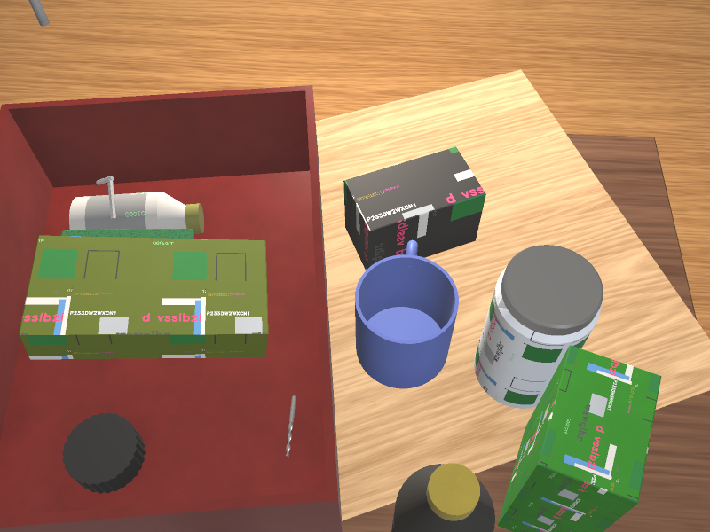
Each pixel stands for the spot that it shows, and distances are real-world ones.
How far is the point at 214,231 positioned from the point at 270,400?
20.1cm

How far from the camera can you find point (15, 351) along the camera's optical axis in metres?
0.649

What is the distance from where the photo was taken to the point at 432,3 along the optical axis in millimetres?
2048

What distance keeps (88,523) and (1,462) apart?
0.185 meters

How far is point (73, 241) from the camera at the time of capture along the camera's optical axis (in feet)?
1.822

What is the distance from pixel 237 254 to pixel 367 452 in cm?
20.4

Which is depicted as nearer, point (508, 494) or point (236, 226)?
point (508, 494)

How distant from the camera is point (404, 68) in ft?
6.211

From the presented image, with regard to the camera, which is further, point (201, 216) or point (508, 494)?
point (201, 216)

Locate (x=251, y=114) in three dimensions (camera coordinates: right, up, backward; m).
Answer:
(-0.104, 0.152, -0.699)

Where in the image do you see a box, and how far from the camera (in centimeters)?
(414, 207), 65.1 centimeters

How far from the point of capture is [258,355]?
563 mm

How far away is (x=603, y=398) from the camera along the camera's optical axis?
0.459 metres

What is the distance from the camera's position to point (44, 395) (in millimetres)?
632

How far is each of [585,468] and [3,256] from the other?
0.525 metres

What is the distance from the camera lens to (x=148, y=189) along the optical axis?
2.506 ft

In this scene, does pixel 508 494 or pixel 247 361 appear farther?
pixel 247 361

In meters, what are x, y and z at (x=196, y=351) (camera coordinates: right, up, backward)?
(-0.124, -0.067, -0.548)
